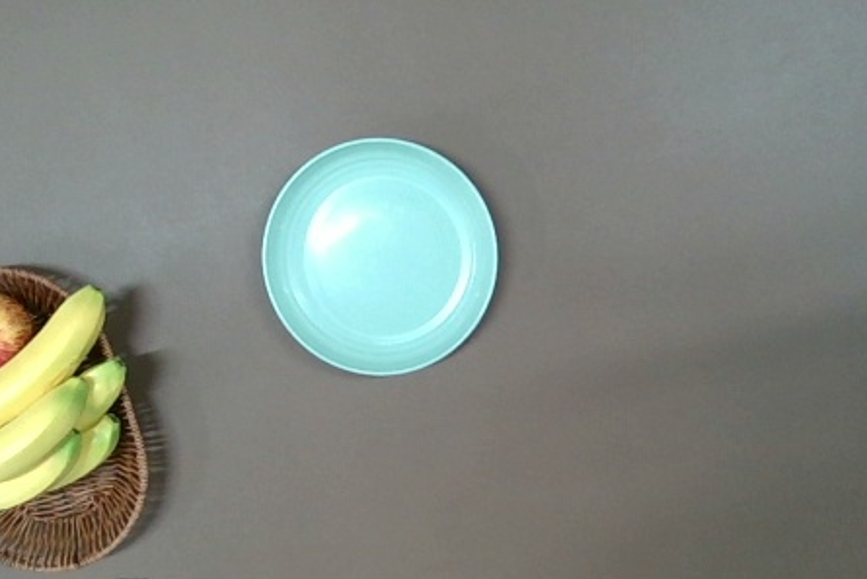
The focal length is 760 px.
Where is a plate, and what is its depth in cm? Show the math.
Pixel: (380, 250)
Edge pixels: (380, 139), (380, 375)
Size in the image = 375 - 139 = 236 px
True size: about 19.9 cm
Distance from the camera = focal length * true size / size in the image = 760 * 19.9 / 236 = 64.1 cm
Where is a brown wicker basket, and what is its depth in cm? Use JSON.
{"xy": [76, 523], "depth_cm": 69.8}
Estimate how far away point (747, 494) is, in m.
0.69
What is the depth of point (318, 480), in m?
0.70
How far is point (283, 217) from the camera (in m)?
0.64
